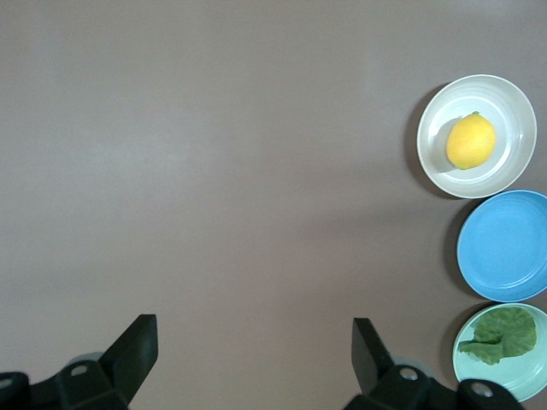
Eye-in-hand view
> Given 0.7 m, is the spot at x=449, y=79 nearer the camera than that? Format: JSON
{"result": true}
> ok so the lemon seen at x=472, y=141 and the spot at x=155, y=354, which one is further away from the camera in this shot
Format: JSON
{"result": "lemon seen at x=472, y=141"}
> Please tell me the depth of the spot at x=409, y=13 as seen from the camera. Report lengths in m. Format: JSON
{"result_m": 0.526}
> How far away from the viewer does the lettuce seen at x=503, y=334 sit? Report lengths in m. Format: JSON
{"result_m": 0.591}
